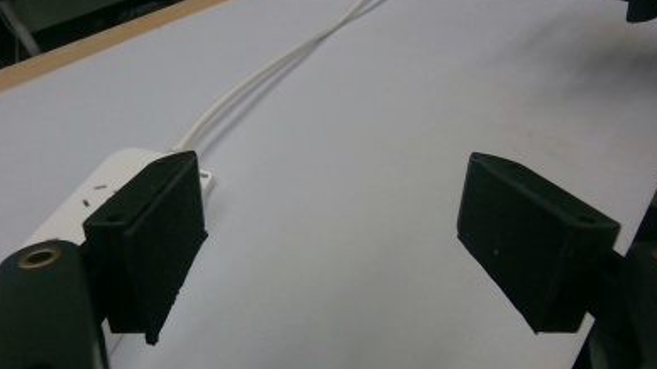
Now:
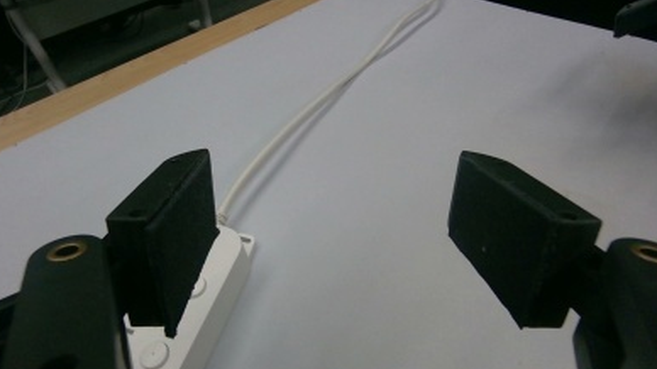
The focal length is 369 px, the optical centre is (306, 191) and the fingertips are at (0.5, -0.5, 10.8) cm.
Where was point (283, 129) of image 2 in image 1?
[248, 76]
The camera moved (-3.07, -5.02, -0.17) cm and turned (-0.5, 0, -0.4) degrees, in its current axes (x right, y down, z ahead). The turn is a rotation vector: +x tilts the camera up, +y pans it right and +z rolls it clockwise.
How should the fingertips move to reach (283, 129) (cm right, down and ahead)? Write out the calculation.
Match in image 1: (248, 76)
Lens distortion: small
With the camera's turn undone = (248, 76) rotated by (0.5, 0, 0.4) degrees = (249, 72)
Shift in y = 72 - 129 = -57 px
Pixels from centre = 72 - 191 = -119 px
Depth = (focal length × move down - pixels from centre × move ahead) / shift = (369 × (-5.02) - (-119) × (-0.17)) / (-57) = (-1852.38 - 20.23) / (-57) = -1872.61 / (-57) = 32.9 cm
Right of the camera = (x - centre x) × depth / focal length = (283 - 306) × 32.9 / 369 = -2.1 cm
Down from the camera = (y - centre y) × depth / focal length = (129 - 191) × 32.9 / 369 = -5.5 cm
Offset = (right, down, depth) - fingertips = (-2.1, -5.5, 32.9) - (0.5, -0.5, 10.8) = (-2.6, -5.0, 22.1) cm
Between the fingers? no
